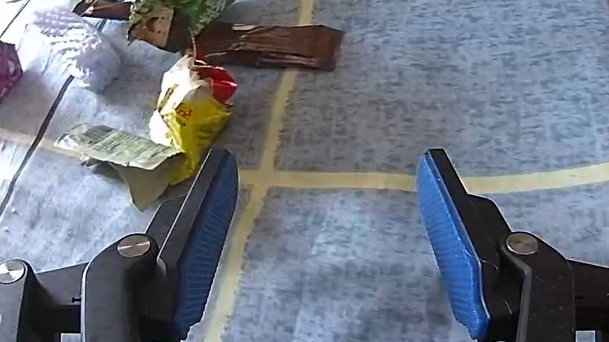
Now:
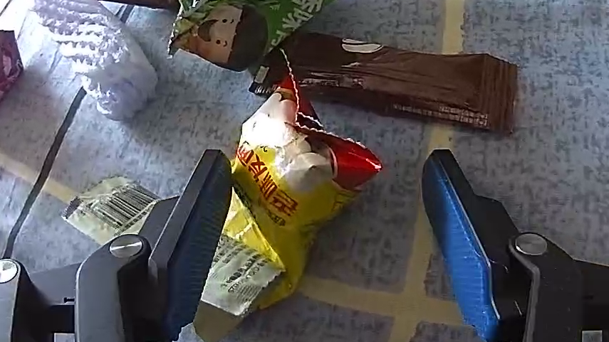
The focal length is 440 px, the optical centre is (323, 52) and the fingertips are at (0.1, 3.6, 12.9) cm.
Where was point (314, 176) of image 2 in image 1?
[201, 94]
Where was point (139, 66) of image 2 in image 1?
[108, 52]
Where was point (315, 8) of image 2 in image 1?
[220, 8]
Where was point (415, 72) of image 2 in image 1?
[274, 37]
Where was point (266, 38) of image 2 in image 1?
[190, 29]
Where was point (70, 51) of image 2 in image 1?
[62, 46]
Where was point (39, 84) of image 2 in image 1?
[35, 79]
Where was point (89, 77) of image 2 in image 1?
[75, 60]
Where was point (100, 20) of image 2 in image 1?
[82, 26]
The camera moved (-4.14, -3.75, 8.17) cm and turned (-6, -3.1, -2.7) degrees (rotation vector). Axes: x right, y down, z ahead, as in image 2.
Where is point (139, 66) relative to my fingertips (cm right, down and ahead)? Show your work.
In image 1: (108, 52)
Lens distortion: significant, but it mostly cancels in the depth
Corrected for the turn = (108, 52) rotated by (6, 3.1, 2.7) degrees = (137, -3)
Shift in y = -3 - 66 = -69 px
Pixels from centre = -3 - 52 = -55 px
Depth = (focal length × move down - pixels from centre × move ahead) / shift = (440 × (-3.75) - (-55) × 8.17) / (-69) = (-1650 - (-449.35)) / (-69) = -1200.65 / (-69) = 17.4 cm
Right of the camera ≈ -7.7 cm
Down from the camera ≈ 0.6 cm
Offset = (right, down, depth) - fingertips = (-7.7, 0.6, 17.4) - (0.1, 3.6, 12.9) = (-7.8, -3.0, 4.5) cm
Between the fingers? no
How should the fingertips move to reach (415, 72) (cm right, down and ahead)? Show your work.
In image 1: (274, 37)
Lens distortion: small
Corrected for the turn = (274, 37) rotated by (6, 3.1, 2.7) degrees = (300, -11)
Shift in x = 300 - 415 = -115 px
Pixels from centre = 300 - 323 = -23 px
Depth = (focal length × move right - pixels from centre × move ahead) / shift = (440 × (-4.14) - (-23) × 8.17) / (-115) = (-1821.6 - (-187.91)) / (-115) = -1633.69 / (-115) = 14.2 cm
Right of the camera = (x - centre x) × depth / focal length = (415 - 323) × 14.2 / 440 = 3.0 cm
Down from the camera = (y - centre y) × depth / focal length = (72 - 52) × 14.2 / 440 = 0.6 cm
Offset = (right, down, depth) - fingertips = (3.0, 0.6, 14.2) - (0.1, 3.6, 12.9) = (2.9, -3.0, 1.3) cm
Between the fingers? no
